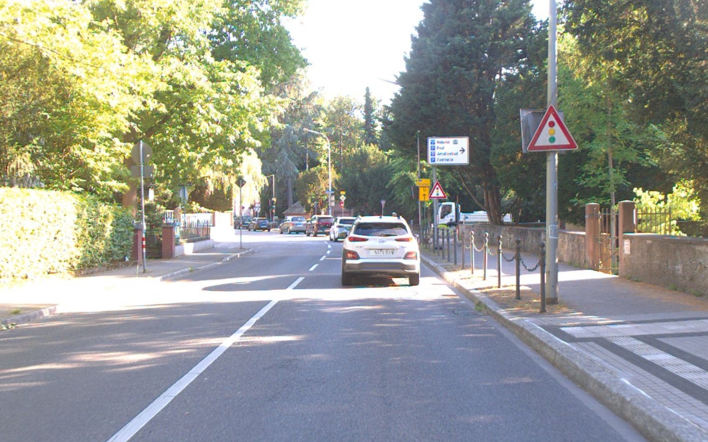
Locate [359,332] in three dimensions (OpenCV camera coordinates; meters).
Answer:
(0.08, 1.43, 10.56)

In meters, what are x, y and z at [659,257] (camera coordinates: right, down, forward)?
(5.91, 0.67, 15.01)

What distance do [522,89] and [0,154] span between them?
2353 centimetres

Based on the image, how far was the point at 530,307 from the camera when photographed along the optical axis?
1258cm

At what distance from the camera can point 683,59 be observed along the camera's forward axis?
14.7 meters

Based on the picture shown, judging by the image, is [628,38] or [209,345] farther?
[628,38]

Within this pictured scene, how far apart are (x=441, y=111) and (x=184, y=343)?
31906 mm

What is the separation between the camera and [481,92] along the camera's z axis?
129 feet

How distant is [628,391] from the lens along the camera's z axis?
6325 millimetres

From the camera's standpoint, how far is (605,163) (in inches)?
1204

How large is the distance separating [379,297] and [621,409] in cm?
894

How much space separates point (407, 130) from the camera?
45145mm

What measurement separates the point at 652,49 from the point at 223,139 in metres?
22.5

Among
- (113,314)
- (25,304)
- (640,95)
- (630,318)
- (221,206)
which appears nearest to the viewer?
(630,318)

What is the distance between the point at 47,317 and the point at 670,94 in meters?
12.0

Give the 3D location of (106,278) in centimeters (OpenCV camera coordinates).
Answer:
(-611, 136, 1970)

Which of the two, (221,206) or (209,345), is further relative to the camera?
(221,206)

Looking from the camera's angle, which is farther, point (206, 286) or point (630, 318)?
point (206, 286)

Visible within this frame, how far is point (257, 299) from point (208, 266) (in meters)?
12.6

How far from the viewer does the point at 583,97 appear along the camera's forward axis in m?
26.0

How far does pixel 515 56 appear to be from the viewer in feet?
140

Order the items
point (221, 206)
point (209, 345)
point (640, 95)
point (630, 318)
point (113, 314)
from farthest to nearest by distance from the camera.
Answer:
point (221, 206) → point (640, 95) → point (113, 314) → point (630, 318) → point (209, 345)

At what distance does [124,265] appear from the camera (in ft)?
79.8
